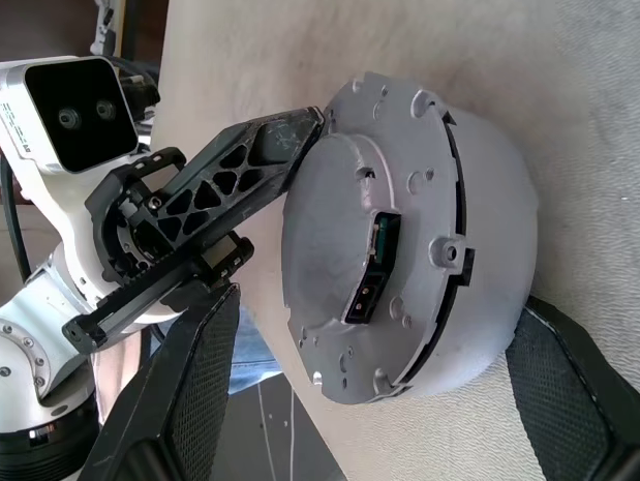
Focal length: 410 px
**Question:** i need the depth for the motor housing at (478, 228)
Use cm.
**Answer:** 8.2

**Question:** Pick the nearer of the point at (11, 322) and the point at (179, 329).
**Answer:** point at (179, 329)

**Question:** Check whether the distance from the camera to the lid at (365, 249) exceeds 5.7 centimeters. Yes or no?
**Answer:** Yes.

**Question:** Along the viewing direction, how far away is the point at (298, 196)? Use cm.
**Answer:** 12.4

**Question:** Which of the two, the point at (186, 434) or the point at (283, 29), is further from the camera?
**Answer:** point at (283, 29)

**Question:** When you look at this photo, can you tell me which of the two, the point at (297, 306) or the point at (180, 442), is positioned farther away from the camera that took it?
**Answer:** point at (297, 306)

